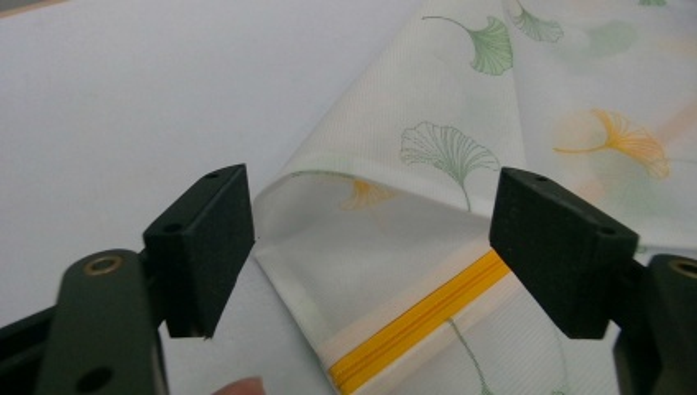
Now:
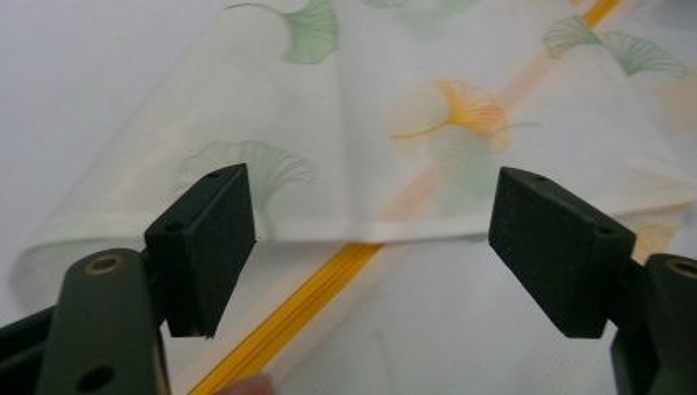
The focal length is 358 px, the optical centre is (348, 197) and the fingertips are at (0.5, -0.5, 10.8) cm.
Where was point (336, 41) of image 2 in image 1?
[511, 61]
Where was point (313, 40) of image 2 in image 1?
[494, 56]
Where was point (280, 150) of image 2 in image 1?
[471, 139]
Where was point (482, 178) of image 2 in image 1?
[642, 199]
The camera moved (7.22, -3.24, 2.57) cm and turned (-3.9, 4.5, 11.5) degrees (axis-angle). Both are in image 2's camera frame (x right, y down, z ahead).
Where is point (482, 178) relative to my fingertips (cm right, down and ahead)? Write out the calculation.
Match in image 1: (642, 199)
Lens distortion: small
With the camera's turn undone = (642, 199) rotated by (3.9, -4.5, -11.5) degrees = (592, 122)
Shift in x = 592 - 482 = 110 px
Pixels from centre = 592 - 348 = 244 px
Depth = (focal length * move right - pixels from centre * move ahead) / shift = (358 * 7.22 - 244 * 2.57) / 110 = (2584.76 - 627.08) / 110 = 1957.68 / 110 = 17.8 cm
Right of the camera = (x - centre x) * depth / focal length = (482 - 348) * 17.8 / 358 = 6.7 cm
Down from the camera = (y - centre y) * depth / focal length = (178 - 197) * 17.8 / 358 = -0.9 cm
Offset = (right, down, depth) - fingertips = (6.7, -0.9, 17.8) - (0.5, -0.5, 10.8) = (6.2, -0.4, 7.0) cm
Between the fingers? no
